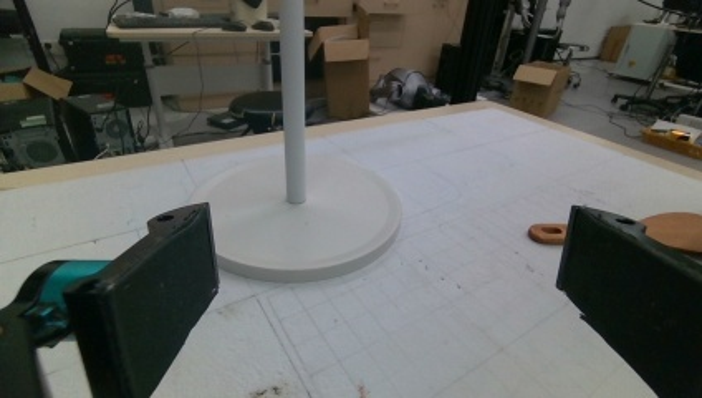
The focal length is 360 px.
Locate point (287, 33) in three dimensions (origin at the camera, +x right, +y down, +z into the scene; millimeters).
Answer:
(-50, -129, 280)

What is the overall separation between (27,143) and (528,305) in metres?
1.654

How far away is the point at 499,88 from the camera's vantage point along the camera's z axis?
135.71 inches

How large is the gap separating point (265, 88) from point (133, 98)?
1.114 m

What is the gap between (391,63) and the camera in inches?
126.17

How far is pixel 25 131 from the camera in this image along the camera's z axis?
125.4 centimetres

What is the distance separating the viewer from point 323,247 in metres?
0.304

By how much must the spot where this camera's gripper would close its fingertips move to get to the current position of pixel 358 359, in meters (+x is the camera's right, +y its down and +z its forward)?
(-0.005, 0.094, 0.114)

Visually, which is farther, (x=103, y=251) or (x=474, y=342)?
(x=103, y=251)

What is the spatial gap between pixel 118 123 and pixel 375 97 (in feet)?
5.935

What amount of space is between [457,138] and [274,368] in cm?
46.4

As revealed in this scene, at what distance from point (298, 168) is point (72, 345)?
0.210 meters

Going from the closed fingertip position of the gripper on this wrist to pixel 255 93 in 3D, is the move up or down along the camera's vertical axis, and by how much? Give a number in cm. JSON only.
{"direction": "up", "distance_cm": 43.4}

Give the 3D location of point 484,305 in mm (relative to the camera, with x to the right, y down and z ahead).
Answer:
(101, 81, 273)

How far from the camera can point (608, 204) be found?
419mm

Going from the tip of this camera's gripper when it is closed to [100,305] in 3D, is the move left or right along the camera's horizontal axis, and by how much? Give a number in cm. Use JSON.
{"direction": "left", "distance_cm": 4.8}

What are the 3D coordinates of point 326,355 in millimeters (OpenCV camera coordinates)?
(-16, 100, 229)

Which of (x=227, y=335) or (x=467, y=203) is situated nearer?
(x=227, y=335)

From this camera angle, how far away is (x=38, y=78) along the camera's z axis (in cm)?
208.6

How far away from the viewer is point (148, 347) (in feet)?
0.212

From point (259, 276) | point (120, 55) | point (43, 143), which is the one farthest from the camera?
point (120, 55)

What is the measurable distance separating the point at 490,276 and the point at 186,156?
1.264 feet

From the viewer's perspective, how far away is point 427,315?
26.2 cm

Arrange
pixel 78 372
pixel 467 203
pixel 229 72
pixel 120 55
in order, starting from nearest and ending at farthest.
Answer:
pixel 78 372
pixel 467 203
pixel 229 72
pixel 120 55

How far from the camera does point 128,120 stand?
61.41 inches

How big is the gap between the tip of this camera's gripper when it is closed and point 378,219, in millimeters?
231

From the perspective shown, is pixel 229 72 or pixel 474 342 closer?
pixel 474 342
